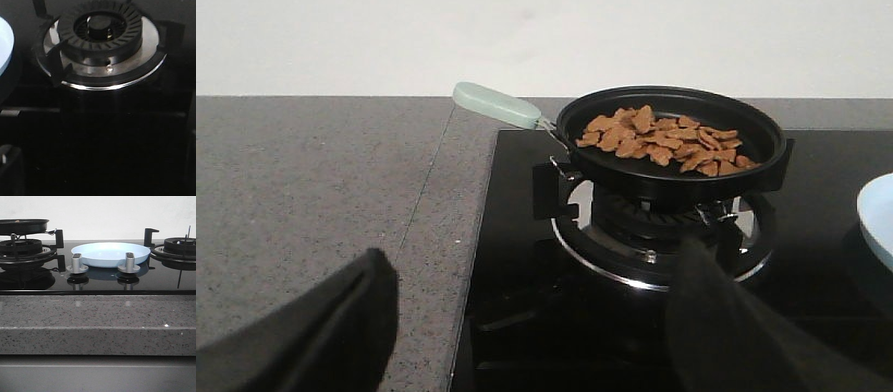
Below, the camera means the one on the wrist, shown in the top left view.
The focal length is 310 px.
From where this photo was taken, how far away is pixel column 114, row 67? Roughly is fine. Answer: 0.37 m.
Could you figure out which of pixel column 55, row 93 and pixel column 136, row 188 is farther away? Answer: Pixel column 55, row 93.
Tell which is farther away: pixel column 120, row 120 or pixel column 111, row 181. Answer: Pixel column 120, row 120.
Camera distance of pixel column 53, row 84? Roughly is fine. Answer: 0.36 m.
